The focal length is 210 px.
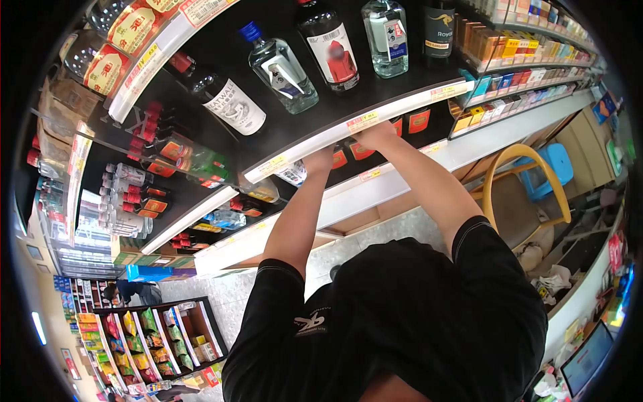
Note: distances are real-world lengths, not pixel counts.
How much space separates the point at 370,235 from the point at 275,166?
3.581 ft

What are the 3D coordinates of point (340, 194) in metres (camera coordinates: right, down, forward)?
(0.038, -0.052, 0.679)

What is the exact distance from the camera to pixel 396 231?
1.360 metres

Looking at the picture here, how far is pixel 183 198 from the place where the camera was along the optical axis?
526 mm

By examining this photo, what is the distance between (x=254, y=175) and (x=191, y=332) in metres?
2.069

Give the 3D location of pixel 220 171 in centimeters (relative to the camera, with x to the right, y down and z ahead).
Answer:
(-24.2, -8.7, 40.6)

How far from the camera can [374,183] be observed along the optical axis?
0.654 metres

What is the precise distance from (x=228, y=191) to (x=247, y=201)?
0.241 meters

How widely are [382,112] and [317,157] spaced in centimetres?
18.3

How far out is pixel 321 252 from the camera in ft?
4.860

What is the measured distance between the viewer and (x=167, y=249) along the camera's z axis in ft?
2.136

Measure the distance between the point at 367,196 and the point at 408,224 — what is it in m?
0.809

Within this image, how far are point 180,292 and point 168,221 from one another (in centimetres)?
207.8

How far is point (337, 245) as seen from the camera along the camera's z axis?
145.3cm

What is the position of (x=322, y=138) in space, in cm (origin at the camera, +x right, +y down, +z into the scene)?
(-1.2, -14.0, 38.3)

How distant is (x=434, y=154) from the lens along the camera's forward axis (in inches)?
23.61

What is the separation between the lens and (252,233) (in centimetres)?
72.1

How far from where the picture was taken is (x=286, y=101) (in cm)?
36.6
